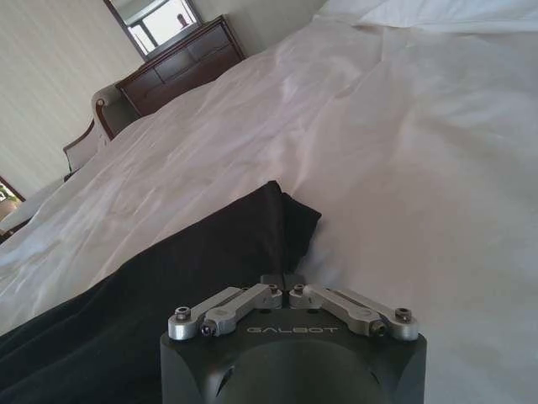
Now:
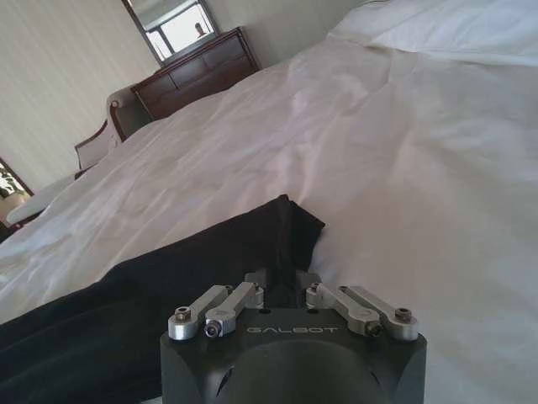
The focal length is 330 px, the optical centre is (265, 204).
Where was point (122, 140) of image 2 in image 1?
[110, 139]
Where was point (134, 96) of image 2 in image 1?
[120, 93]
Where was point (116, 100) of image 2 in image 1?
[101, 98]
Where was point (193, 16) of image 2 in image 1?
[175, 7]
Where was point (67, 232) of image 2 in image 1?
[56, 238]
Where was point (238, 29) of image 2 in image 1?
[221, 17]
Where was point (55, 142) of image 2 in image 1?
[42, 145]
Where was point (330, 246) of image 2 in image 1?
[332, 239]
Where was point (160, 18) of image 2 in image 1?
[141, 12]
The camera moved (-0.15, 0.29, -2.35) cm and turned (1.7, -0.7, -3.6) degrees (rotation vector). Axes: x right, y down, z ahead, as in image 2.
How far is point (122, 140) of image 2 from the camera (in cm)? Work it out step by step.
Same point in image 1: (110, 139)
Lens distortion: small
Without the rotation = (110, 139) rotated by (-1.7, 0.7, 3.6) degrees = (120, 140)
Parallax in x = 120 - 122 = -2 px, too small to triangulate
Estimated depth ≈ 303.3 cm
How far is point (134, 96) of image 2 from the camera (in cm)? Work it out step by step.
Same point in image 1: (120, 93)
Lens distortion: small
Without the rotation = (120, 93) rotated by (-1.7, 0.7, 3.6) degrees = (133, 96)
Parallax in x = 133 - 134 = -1 px, too small to triangulate
Estimated depth ≈ 310.3 cm
